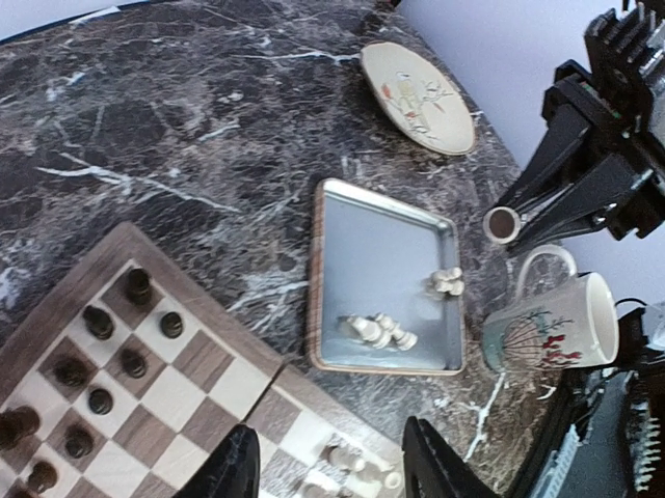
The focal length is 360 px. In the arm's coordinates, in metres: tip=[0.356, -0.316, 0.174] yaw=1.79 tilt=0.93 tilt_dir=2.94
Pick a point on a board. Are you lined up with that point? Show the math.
Board: pixel (213, 378)
Where the gripper would land if lowered straight down: (228, 413)
Offset right in the picture ≈ -0.010 m
Offset up in the picture ≈ 0.022 m
Picture right, in the arm's axes = (cos(yaw), sin(yaw)) = (cos(1.79), sin(1.79)) = (-0.217, 0.976)
Picture up, in the arm's axes = (-sin(yaw), cos(yaw)) = (-0.976, -0.217)
Move = offset right · picture right + offset up · picture up = -0.010 · (-0.217, 0.976) + 0.022 · (-0.976, -0.217) = (-0.019, -0.015) m
New position = tip + move = (0.356, -0.316) + (-0.019, -0.015) = (0.337, -0.331) m
Distance to move = √((-0.019)² + (-0.015)²) = 0.024 m
Lined up (within 0.02 m)? 0.024 ≥ 0.02, so no
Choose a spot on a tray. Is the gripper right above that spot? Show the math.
Tray: pixel (377, 246)
Where the gripper would land if lowered straight down: (228, 413)
Offset right in the picture ≈ 0.140 m
Offset up in the picture ≈ 0.149 m
Picture right, in the arm's axes = (cos(yaw), sin(yaw)) = (cos(1.79), sin(1.79)) = (-0.217, 0.976)
Picture up, in the arm's axes = (-sin(yaw), cos(yaw)) = (-0.976, -0.217)
Move = offset right · picture right + offset up · picture up = 0.140 · (-0.217, 0.976) + 0.149 · (-0.976, -0.217) = (-0.176, 0.104) m
New position = tip + move = (0.356, -0.316) + (-0.176, 0.104) = (0.180, -0.212) m
Distance to move = √((-0.176)² + 0.104²) = 0.204 m
Lined up (within 0.02 m)? 0.204 ≥ 0.02, so no
